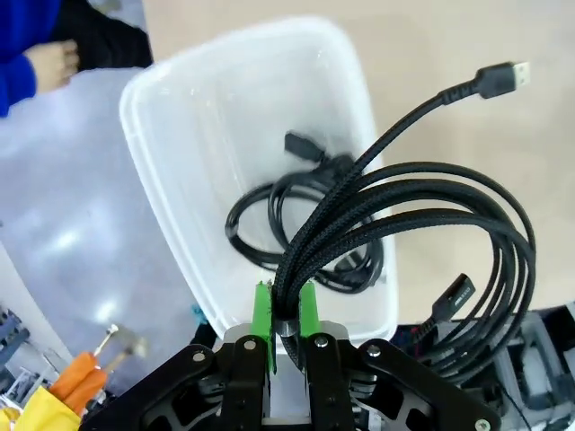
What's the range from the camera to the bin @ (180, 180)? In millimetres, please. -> 329
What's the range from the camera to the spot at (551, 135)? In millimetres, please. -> 287
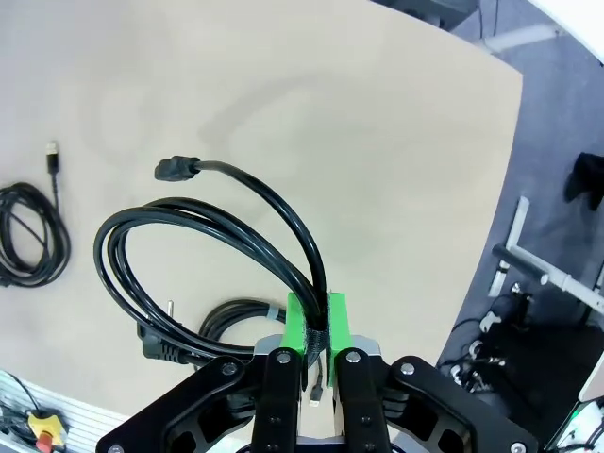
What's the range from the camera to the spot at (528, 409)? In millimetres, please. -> 1063
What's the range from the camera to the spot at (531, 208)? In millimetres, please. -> 1417
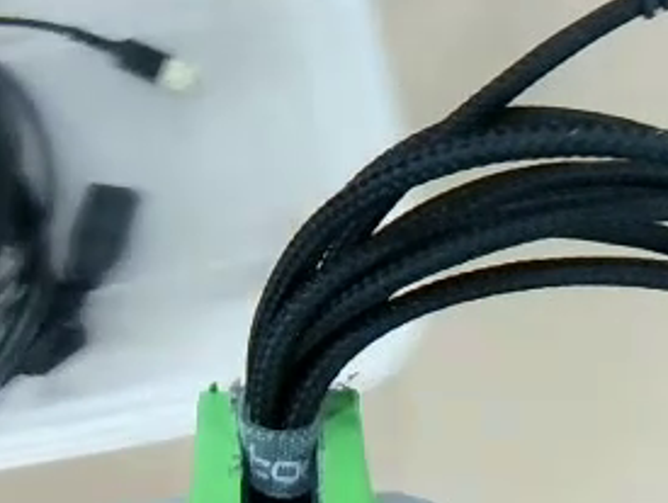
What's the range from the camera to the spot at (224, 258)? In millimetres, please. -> 391
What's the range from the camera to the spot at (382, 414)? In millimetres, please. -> 412
